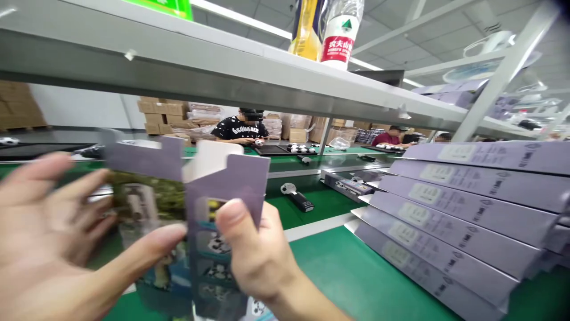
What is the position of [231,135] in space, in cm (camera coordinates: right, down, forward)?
(-55.9, -28.8, 134.3)

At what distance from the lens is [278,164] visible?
1.074m

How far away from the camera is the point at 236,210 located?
0.087 metres

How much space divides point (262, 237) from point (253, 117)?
1301 mm

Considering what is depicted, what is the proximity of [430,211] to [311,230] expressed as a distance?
280 millimetres

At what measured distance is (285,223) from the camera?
0.415 meters

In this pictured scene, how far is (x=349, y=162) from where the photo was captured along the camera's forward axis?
1643mm

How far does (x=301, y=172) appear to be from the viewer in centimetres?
80.9

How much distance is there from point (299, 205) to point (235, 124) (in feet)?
3.867

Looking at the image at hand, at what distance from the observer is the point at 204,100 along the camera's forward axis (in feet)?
3.329

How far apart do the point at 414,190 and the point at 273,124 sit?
573.0cm

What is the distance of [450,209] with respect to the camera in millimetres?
269

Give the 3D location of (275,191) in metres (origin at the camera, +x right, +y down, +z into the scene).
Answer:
(-0.059, 0.188, 0.587)

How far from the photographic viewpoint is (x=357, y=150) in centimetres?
201.0

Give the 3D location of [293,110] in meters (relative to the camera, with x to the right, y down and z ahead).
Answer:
(0.037, -0.529, 1.169)

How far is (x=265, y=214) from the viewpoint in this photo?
12.9 centimetres

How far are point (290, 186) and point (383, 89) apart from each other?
1.615 ft
